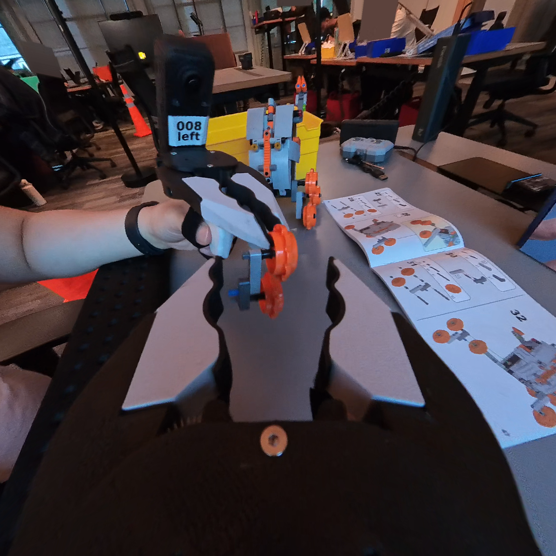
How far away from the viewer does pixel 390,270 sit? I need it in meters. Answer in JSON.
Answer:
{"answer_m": 0.27}
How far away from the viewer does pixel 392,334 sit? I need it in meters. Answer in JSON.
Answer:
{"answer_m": 0.08}
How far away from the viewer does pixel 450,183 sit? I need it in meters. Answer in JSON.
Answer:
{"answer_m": 0.41}
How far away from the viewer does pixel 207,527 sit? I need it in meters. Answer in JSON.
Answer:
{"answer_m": 0.04}
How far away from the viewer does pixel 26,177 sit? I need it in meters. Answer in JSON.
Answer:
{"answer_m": 2.58}
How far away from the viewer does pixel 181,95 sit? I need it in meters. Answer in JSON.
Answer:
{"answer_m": 0.20}
